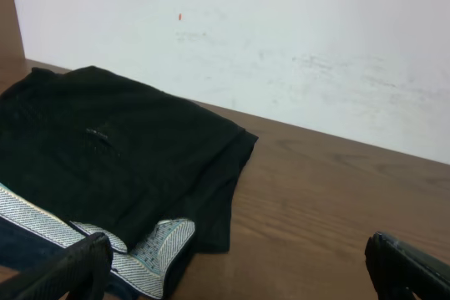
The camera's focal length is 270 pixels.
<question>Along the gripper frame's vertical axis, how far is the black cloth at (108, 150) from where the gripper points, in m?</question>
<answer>down 0.051</answer>
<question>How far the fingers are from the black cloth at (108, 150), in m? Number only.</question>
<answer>0.234</answer>
